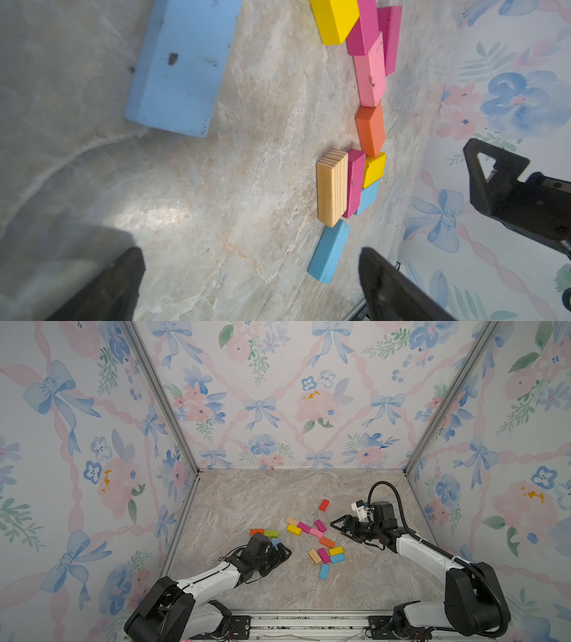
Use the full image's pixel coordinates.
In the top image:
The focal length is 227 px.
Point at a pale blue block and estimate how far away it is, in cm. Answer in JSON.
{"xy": [185, 41], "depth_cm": 7.8}
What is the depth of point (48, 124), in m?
0.069
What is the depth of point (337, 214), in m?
0.201
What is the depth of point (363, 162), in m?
0.222
